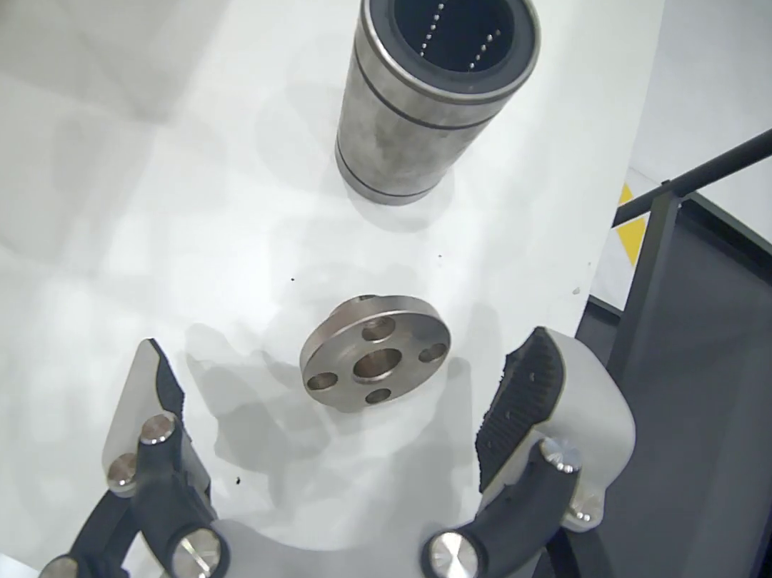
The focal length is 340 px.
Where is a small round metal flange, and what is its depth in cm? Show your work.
Pixel: (371, 364)
Endpoints: (301, 372), (444, 324)
Span in pixels = √((444 - 301)² + (372 - 324)²) = 151 px
True span ≈ 4.9 cm
Depth = focal length · true span / span in pixels = 340 · 4.9 / 151 = 11.0 cm
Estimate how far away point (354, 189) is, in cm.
15.3
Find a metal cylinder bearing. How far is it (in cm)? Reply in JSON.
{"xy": [433, 78], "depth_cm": 8.5}
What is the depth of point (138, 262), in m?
0.14
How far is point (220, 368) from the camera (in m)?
0.14
